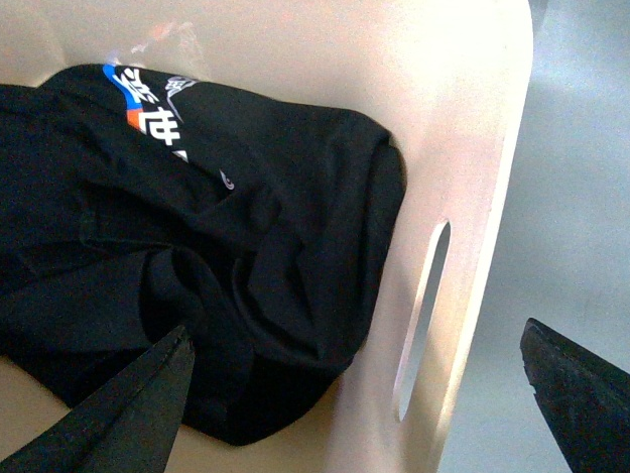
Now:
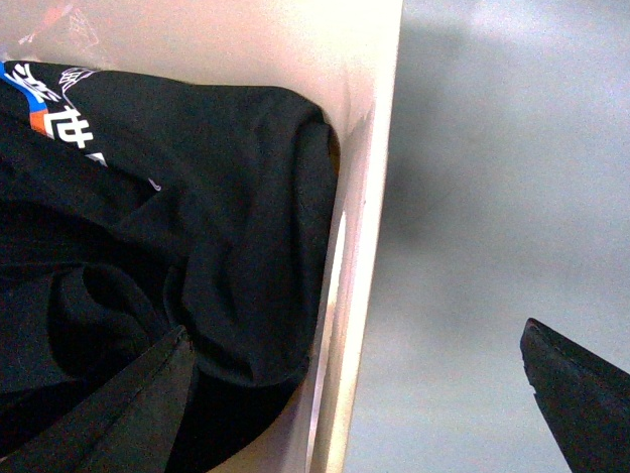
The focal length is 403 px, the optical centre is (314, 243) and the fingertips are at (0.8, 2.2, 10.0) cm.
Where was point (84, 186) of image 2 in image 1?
[171, 178]
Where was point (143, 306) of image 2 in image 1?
[211, 289]
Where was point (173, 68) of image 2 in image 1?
[266, 84]
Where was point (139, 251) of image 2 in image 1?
[210, 241]
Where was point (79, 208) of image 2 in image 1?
[164, 196]
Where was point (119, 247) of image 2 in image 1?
[193, 236]
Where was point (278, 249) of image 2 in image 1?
[348, 251]
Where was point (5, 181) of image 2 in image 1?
[101, 167]
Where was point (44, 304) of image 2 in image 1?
[136, 276]
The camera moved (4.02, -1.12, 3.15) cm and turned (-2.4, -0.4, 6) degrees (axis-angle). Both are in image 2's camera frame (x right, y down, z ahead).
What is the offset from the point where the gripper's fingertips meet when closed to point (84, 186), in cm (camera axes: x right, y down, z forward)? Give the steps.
Same point in image 1: (171, 178)
Lens distortion: small
With the camera's turn undone = (171, 178) rotated by (2.4, 0.4, -6) degrees = (166, 176)
Parallax in x = 166 - 84 = 82 px
Pixels from centre = 166 - 314 = -148 px
Depth = (focal length × move right - pixels from centre × move ahead) / parallax = (403 × 4.02 - (-148) × 3.15) / 82 = (1620.06 - (-466.2)) / 82 = 2086.26 / 82 = 25.4 cm
Right of the camera ≈ -14.7 cm
Down from the camera ≈ -3.7 cm
From the fingertips = (right, down, depth) - fingertips = (-14.7, -3.7, 25.4) - (0.8, 2.2, 10.0) = (-15.5, -5.9, 15.4) cm
Between the fingers? no
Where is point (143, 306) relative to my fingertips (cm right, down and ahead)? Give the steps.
Same point in image 1: (211, 289)
Lens distortion: small
With the camera's turn undone = (211, 289) rotated by (2.4, 0.4, -6) degrees = (219, 282)
Parallax in x = 219 - 143 = 76 px
Pixels from centre = 219 - 314 = -95 px
Depth = (focal length × move right - pixels from centre × move ahead) / parallax = (403 × 4.02 - (-95) × 3.15) / 76 = (1620.06 - (-299.25)) / 76 = 1919.31 / 76 = 25.3 cm
Right of the camera = (x - centre x) × depth / focal length = (143 - 314) × 25.3 / 403 = -10.7 cm
Down from the camera = (y - centre y) × depth / focal length = (306 - 243) × 25.3 / 403 = 4.0 cm
From the fingertips = (right, down, depth) - fingertips = (-10.7, 4.0, 25.3) - (0.8, 2.2, 10.0) = (-11.5, 1.8, 15.3) cm
Between the fingers? no
